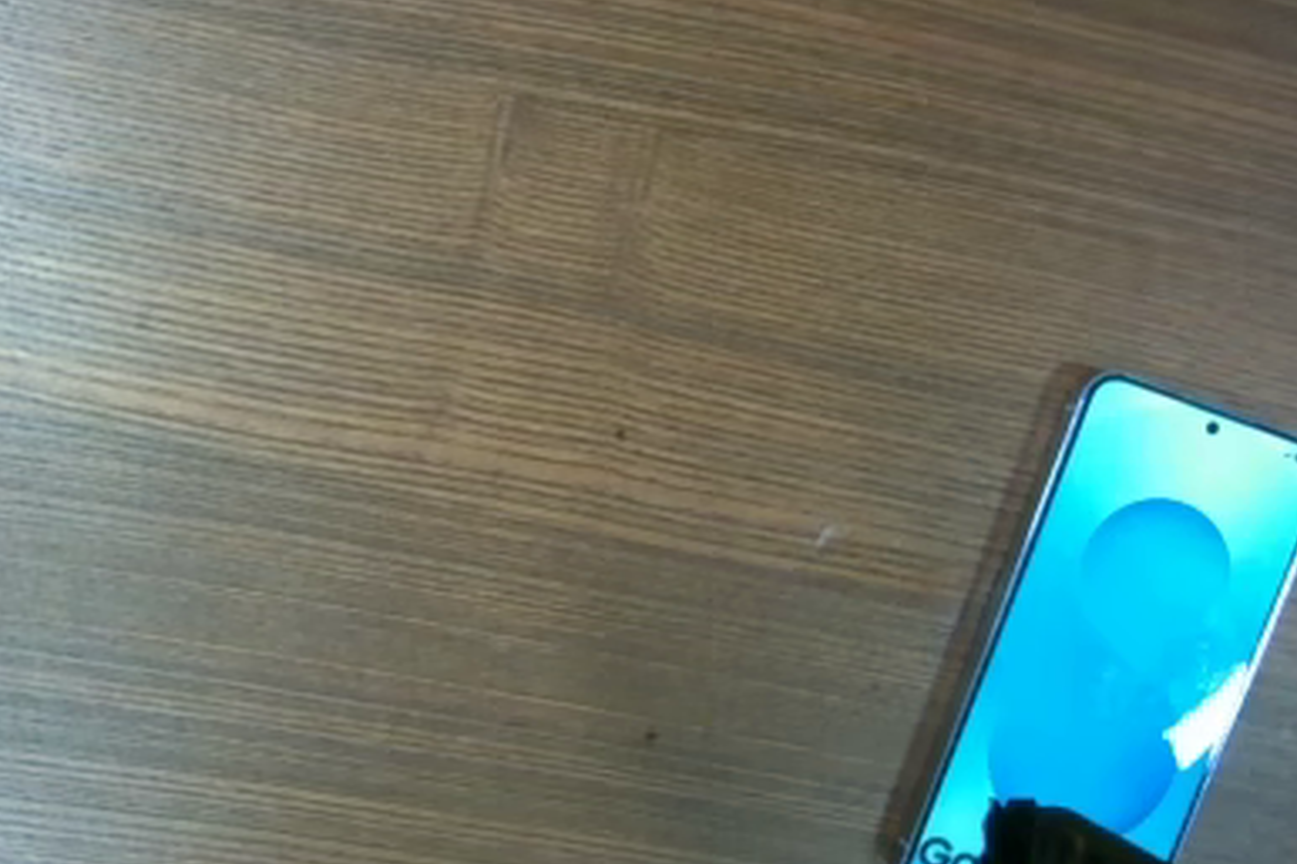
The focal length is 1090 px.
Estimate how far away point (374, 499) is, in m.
0.277
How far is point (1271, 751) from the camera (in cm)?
29.5
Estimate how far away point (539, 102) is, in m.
0.270
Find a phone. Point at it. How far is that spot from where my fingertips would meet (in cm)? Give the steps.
Where the fingertips would meet: at (488, 860), depth ≈ 9.5 cm
Phone: at (1164, 539), depth ≈ 28.1 cm
Forward = object depth - fingertip depth = 28.1 - 9.5 = 18.6 cm
Right of the fingertips ≈ 17.4 cm
Down from the fingertips ≈ -1.7 cm
Total distance = √(forward² + right² + down²) = √(18.6² + 17.4² + (-1.7)²) = 25.5 cm
